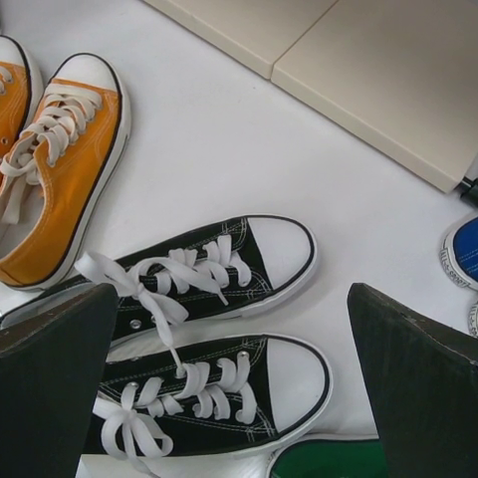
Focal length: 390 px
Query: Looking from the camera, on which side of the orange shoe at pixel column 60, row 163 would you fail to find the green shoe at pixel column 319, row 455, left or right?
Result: left
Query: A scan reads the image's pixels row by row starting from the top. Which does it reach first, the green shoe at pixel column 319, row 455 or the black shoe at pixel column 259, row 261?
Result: the black shoe
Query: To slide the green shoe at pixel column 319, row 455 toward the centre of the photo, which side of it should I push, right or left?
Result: right
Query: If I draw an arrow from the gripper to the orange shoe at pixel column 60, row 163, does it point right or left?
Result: left
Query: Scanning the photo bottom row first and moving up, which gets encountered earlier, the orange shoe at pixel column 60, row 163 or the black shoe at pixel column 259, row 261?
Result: the black shoe
